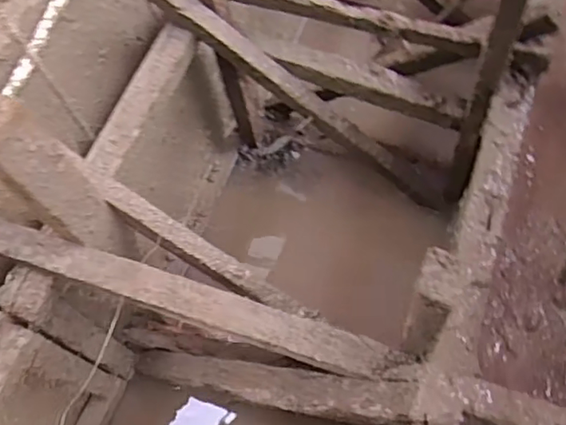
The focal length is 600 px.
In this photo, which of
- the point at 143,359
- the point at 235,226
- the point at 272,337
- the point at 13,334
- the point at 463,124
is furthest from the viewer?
the point at 235,226

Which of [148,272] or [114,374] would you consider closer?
[148,272]

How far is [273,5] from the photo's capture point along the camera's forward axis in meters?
0.999

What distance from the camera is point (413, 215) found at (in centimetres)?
134.3

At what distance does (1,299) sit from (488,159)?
2.375 ft

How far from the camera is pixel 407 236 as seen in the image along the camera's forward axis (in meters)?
1.359

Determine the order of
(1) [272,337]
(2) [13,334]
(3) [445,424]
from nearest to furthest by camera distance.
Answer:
(3) [445,424] < (1) [272,337] < (2) [13,334]

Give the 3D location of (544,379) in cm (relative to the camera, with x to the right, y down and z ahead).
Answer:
(34.1, 21.7, 78.0)

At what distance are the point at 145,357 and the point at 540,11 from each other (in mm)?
912

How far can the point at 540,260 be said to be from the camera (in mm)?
859

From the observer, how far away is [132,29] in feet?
3.900

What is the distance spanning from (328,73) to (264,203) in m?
0.435

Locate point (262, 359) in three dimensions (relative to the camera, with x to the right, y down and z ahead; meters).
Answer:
(-0.039, 0.276, 1.121)

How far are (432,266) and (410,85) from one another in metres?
0.560

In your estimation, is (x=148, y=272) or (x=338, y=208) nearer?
(x=148, y=272)

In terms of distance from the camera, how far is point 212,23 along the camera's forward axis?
1016 mm

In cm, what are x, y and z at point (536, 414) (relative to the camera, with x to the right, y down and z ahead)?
(27.7, 22.1, 65.4)

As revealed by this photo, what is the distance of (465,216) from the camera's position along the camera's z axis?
0.826 metres

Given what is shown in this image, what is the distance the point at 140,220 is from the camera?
2.842 ft

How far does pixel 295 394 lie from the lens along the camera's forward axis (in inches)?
31.22

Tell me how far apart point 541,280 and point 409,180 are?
0.519m

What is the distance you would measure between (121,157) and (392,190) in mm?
649
